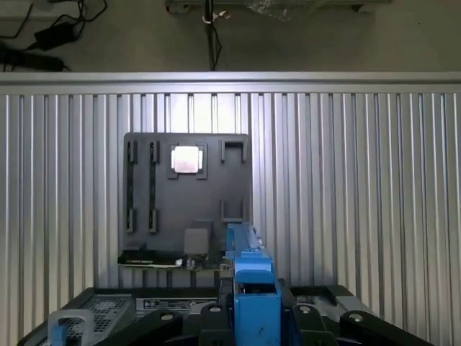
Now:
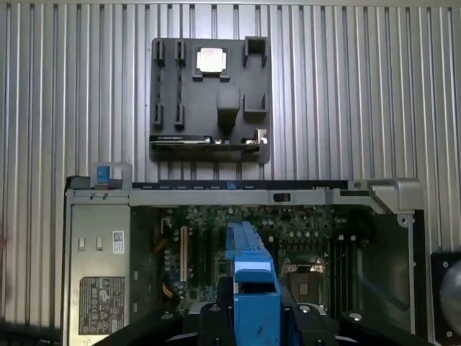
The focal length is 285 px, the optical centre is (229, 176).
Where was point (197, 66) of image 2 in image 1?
[172, 166]
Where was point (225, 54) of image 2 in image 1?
[201, 152]
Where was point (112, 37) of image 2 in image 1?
[81, 130]
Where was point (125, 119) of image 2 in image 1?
[97, 220]
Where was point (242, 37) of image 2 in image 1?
[220, 130]
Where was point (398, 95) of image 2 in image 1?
[388, 188]
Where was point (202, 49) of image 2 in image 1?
[177, 147]
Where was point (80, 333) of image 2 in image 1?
out of view
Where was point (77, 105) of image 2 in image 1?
[46, 205]
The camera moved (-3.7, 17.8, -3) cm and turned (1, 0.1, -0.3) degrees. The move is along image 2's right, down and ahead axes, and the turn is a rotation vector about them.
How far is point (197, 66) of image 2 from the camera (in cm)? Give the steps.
Match in image 1: (172, 166)
Lens distortion: small
With the camera's turn undone = (172, 166) rotated by (-1, -0.1, 0.3) degrees = (172, 171)
Parallax in y = 171 - 66 = 105 px
Pixels from centre = 171 - 176 = -5 px
Depth = (focal length * move down - pixels from centre * move ahead) / parallax = (285 * 17.8 - (-5) * (-3)) / 105 = (5073 - 15) / 105 = 5058 / 105 = 48.2 cm
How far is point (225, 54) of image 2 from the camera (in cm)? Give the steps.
Match in image 1: (201, 152)
Lens distortion: small
With the camera's turn undone = (201, 152) rotated by (-1, -0.1, 0.3) degrees = (201, 157)
Parallax in y = 157 - 54 = 103 px
Pixels from centre = 157 - 176 = -19 px
Depth = (focal length * move down - pixels from centre * move ahead) / parallax = (285 * 17.8 - (-19) * (-3)) / 103 = (5073 - 57) / 103 = 5016 / 103 = 48.7 cm
